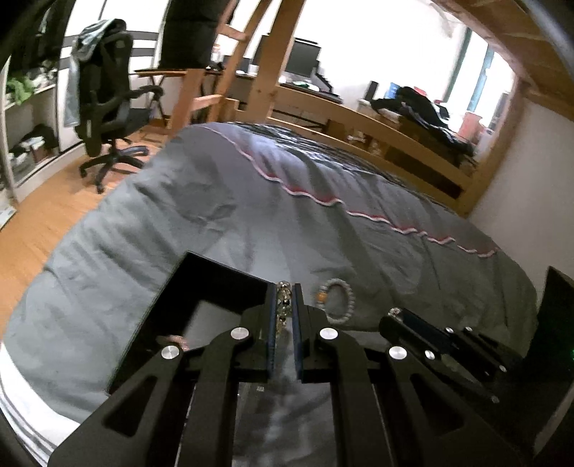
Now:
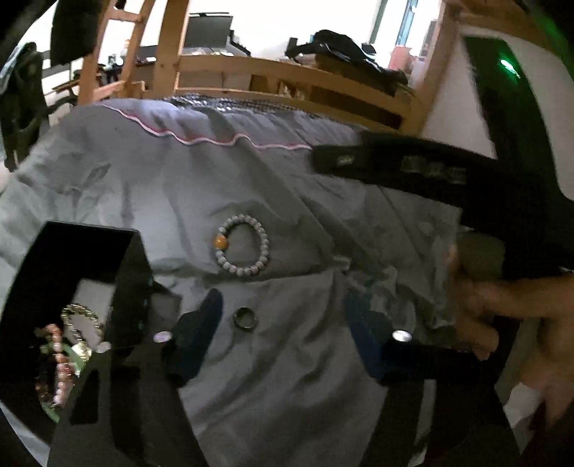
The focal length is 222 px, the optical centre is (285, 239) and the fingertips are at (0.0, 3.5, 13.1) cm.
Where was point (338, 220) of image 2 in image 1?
[400, 294]
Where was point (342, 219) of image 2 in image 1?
[402, 294]
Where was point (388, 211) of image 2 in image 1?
[435, 290]
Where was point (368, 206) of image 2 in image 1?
[422, 284]
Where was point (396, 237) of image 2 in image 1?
[436, 312]
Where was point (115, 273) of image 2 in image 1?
[244, 308]
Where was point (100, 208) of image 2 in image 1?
[225, 243]
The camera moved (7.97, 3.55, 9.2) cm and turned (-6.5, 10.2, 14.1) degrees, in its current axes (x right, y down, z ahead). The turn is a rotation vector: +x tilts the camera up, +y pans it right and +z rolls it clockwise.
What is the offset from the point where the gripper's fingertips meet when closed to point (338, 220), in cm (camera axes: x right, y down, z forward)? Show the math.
In image 1: (400, 294)
Lens distortion: too large to triangulate
Depth by eye: about 28.0 cm
Right of the camera: about 6.9 cm
Down from the camera: about -2.4 cm
From the fingertips = (right, down, depth) - fingertips = (6.9, -2.4, 28.0) - (0.0, 3.5, 13.1) = (6.9, -5.9, 14.9) cm
Between the fingers? no
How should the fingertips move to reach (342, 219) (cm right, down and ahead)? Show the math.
In image 1: (402, 294)
Lens distortion: too large to triangulate
Depth by eye: about 28.8 cm
Right of the camera: about 7.6 cm
Down from the camera: about -2.6 cm
From the fingertips = (right, down, depth) - fingertips = (7.6, -2.6, 28.8) - (0.0, 3.5, 13.1) = (7.6, -6.1, 15.7) cm
Between the fingers? no
